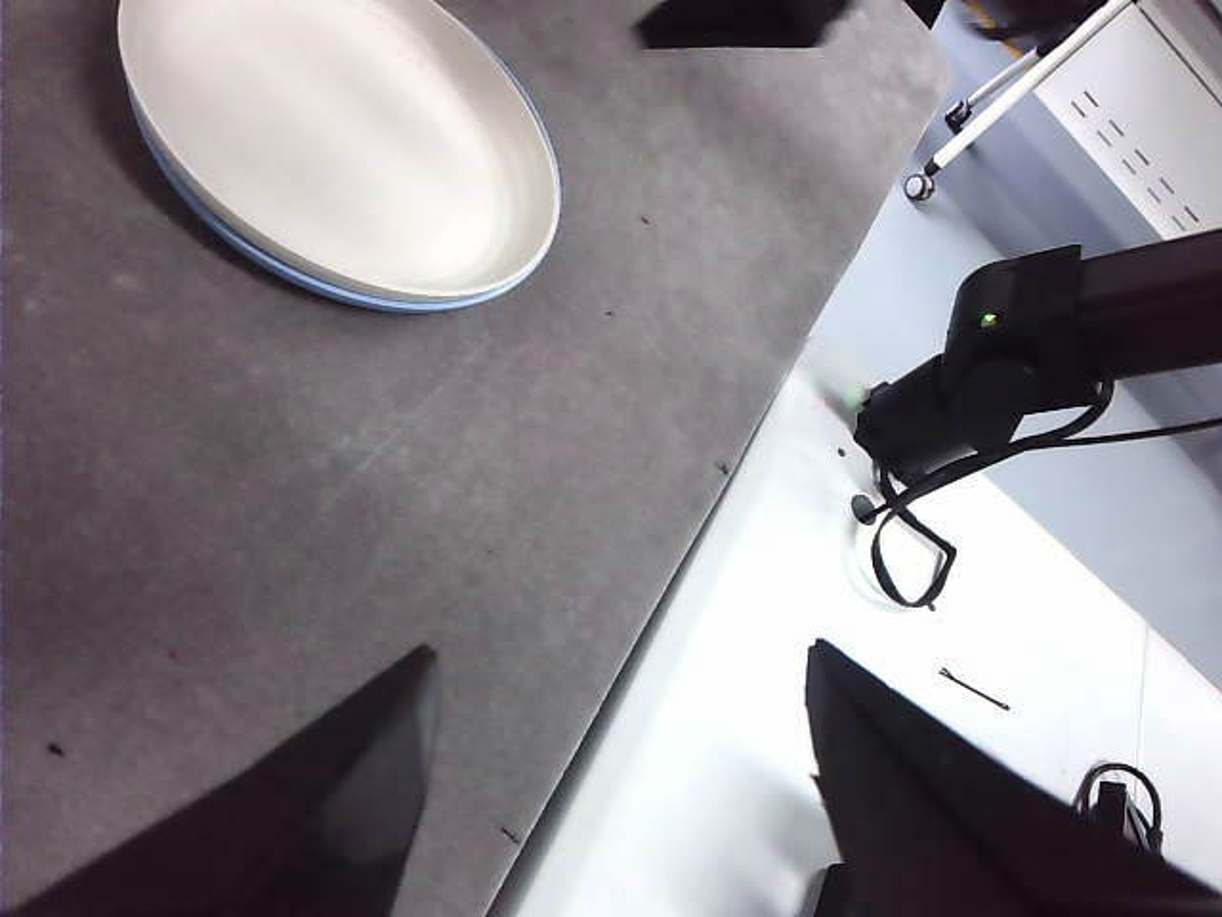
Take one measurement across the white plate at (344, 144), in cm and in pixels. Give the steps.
True size ≈ 19.6 cm
Edge pixels: (153, 156), (554, 156)
Apparent size = 554 - 153 = 401 px
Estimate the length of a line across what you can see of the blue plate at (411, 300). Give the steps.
True size ≈ 19.6 cm
Edge pixels: (153, 156), (554, 156)
Apparent size = 554 - 153 = 401 px
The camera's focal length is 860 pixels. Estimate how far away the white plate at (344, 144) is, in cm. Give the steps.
Depth = focal length · true size / apparent size = 860 · 19.6 / 401 = 42.0 cm
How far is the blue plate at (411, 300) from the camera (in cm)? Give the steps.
Depth = focal length · true size / apparent size = 860 · 19.6 / 401 = 42.0 cm
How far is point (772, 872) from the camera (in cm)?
39.1
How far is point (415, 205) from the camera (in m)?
0.43
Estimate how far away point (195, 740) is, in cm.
29.4
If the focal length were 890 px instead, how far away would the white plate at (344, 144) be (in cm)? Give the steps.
Depth = focal length · true size / apparent size = 890 · 19.6 / 401 = 43.5 cm
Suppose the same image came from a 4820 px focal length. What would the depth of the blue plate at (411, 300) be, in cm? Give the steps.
Depth = focal length · true size / apparent size = 4820 · 19.6 / 401 = 235.6 cm
